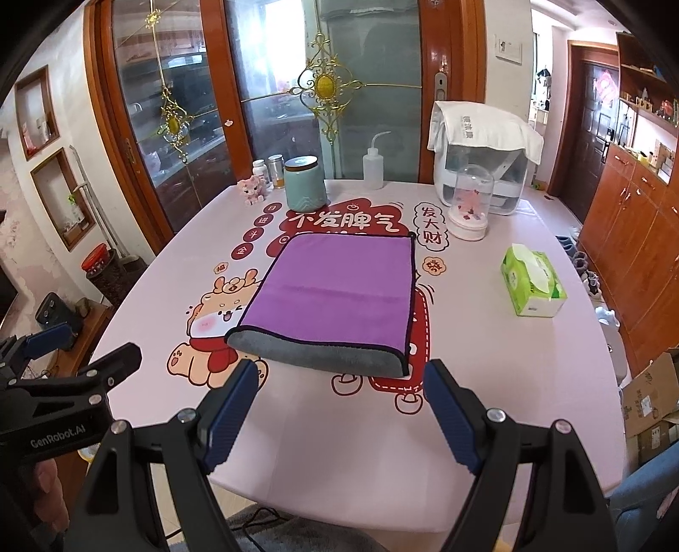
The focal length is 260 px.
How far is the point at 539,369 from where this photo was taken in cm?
32.6

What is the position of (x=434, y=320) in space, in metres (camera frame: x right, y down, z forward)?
(0.160, 0.048, 0.420)

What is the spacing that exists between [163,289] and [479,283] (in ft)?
2.35

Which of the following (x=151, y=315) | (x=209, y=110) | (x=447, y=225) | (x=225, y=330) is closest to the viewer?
(x=225, y=330)

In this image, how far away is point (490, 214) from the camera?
2.087ft

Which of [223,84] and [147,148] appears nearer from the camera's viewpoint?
[223,84]

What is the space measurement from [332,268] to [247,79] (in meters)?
0.75

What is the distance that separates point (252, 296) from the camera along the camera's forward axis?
0.49 meters

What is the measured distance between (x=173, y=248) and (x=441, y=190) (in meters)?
0.79

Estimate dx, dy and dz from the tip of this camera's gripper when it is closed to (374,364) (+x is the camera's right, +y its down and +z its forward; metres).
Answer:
(0.047, 0.065, 0.225)

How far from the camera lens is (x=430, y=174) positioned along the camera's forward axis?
2.520 ft

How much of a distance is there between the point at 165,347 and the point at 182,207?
3.345 ft

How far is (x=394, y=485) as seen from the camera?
254 mm

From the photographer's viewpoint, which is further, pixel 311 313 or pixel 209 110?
pixel 209 110

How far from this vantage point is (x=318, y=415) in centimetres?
32.9

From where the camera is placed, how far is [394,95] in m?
0.61

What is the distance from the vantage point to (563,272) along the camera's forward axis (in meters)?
0.46

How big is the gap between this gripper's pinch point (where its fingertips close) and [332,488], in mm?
245

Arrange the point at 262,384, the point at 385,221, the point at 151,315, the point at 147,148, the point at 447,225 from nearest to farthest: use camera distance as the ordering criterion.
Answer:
1. the point at 262,384
2. the point at 151,315
3. the point at 447,225
4. the point at 385,221
5. the point at 147,148

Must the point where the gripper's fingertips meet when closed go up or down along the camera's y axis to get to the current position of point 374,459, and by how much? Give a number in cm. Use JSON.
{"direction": "down", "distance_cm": 17.7}

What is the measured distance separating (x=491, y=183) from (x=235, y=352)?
0.61 metres

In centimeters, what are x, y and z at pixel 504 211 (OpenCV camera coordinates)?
(47.5, -23.3, 62.0)

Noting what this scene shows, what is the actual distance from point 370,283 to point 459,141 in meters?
0.40

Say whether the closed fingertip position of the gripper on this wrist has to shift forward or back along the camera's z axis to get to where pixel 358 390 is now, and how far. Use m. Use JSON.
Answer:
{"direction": "forward", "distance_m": 0.221}

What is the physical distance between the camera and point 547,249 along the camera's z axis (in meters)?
0.52

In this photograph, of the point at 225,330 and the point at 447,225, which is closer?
the point at 225,330

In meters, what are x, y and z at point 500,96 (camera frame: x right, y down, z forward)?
(0.475, -0.580, 0.493)
